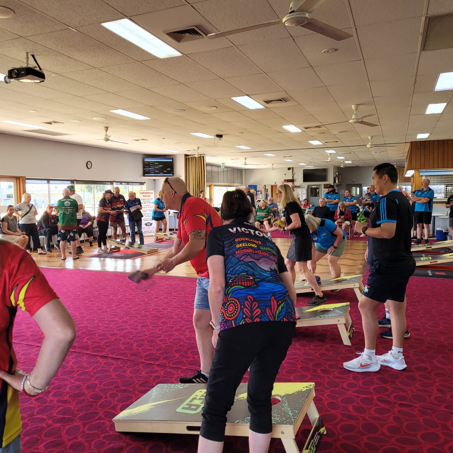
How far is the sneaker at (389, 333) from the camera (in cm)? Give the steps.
Edge pixels: (380, 332), (410, 335)
Actual size across the line of sight ≈ 31.3 cm
Size in pixels = √((410 − 380)² + (335 − 332)²) = 30 px
Focal length ≈ 450 px
Distance = focal length × actual size ÷ size in pixels = 450 × 31.3 ÷ 30 = 469.5 cm
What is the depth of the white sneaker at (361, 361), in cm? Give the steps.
Edge pixels: (342, 364), (380, 364)
Actual size across the line of sight ≈ 32.6 cm
Size in pixels = 380 − 342 = 38 px
Distance = focal length × actual size ÷ size in pixels = 450 × 32.6 ÷ 38 = 386.1 cm
